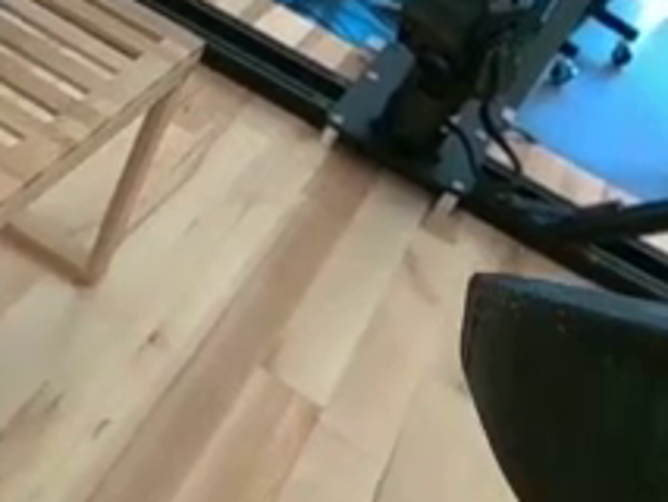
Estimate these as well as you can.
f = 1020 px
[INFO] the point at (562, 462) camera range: 3.8 in
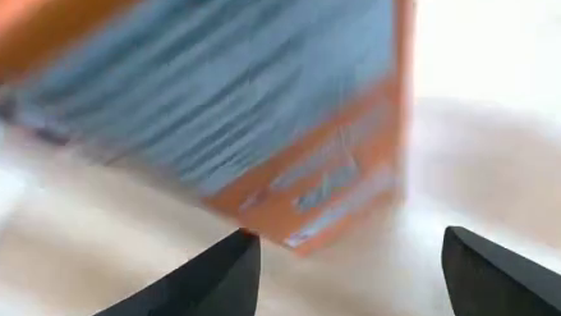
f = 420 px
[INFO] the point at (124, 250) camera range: 5.9 in
